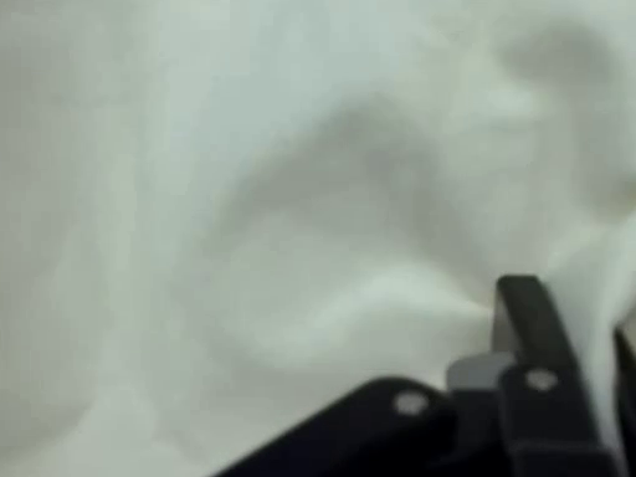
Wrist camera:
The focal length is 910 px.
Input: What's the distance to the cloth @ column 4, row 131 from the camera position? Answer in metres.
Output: 0.236
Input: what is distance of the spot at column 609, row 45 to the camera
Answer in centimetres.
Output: 15.9
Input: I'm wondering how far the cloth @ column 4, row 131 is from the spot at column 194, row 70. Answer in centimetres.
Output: 5.2
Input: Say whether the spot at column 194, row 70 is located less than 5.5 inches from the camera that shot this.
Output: no
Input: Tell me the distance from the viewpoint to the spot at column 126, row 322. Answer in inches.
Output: 9.0
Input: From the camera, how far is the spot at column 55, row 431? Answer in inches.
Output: 9.0
